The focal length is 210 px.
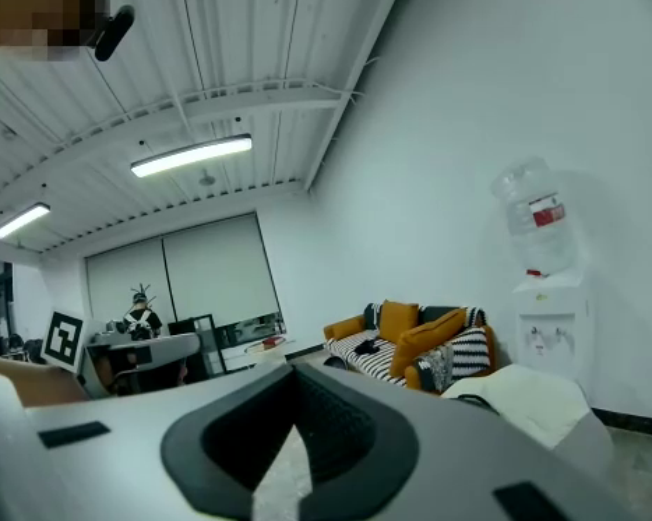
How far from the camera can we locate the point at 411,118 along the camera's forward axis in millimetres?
1396

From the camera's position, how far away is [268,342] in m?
2.69

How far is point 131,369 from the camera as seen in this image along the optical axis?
5.93 inches

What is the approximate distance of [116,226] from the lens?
8.747 feet

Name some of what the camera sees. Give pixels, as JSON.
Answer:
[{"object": "pouf", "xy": [536, 402]}]

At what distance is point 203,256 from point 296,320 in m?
1.97

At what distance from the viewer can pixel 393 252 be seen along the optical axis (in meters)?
2.09

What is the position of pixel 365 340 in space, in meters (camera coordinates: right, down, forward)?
(0.411, 0.812, 2.084)

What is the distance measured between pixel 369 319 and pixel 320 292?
45.05 inches

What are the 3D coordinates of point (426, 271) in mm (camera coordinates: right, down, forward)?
(851, 94, 1721)

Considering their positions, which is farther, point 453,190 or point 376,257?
point 376,257

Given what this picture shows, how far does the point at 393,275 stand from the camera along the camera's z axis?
85.76 inches

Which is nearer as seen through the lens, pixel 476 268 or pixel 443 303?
pixel 476 268

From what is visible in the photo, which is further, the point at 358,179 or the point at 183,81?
the point at 358,179

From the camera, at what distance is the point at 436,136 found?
1265 mm

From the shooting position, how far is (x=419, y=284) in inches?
72.16

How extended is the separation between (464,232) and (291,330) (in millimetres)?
2859

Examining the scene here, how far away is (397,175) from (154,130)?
2.22 metres
